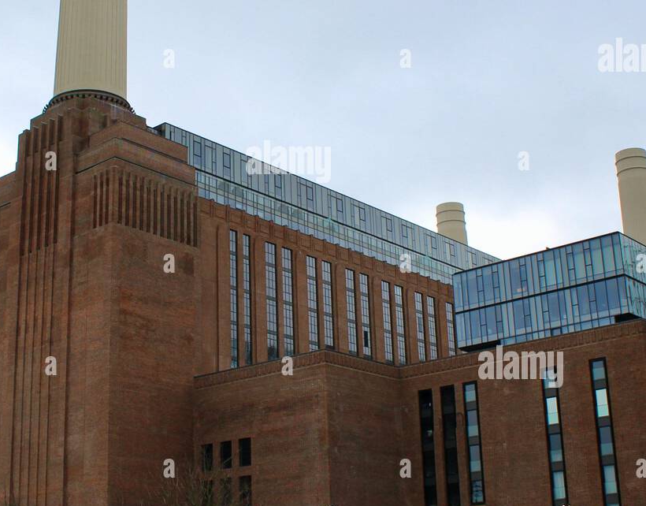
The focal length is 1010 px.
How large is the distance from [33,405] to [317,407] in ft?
62.3

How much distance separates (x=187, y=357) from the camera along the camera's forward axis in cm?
6551

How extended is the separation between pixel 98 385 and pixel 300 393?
12144mm

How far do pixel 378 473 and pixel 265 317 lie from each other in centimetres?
1821

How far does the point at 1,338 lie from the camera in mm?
69382

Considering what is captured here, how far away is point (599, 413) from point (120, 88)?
131 feet

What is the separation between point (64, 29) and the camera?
236ft

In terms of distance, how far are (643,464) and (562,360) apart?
7.23 metres

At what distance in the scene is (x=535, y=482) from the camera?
57.0m

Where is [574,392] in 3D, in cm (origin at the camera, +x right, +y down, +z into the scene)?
(1393, 772, 5689)

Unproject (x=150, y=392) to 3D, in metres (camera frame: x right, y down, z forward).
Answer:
(-10.66, 8.55, 62.28)

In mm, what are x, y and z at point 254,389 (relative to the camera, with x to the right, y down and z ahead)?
(-4260, 8398, 62497)

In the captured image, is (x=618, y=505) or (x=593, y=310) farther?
(x=593, y=310)

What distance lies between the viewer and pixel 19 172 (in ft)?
233

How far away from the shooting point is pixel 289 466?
195 feet

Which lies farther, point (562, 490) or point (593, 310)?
point (593, 310)

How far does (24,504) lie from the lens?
62422 mm

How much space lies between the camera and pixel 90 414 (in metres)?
60.4

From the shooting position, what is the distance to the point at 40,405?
2524 inches

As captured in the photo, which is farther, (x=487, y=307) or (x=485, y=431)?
(x=487, y=307)

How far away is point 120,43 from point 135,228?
16179 millimetres
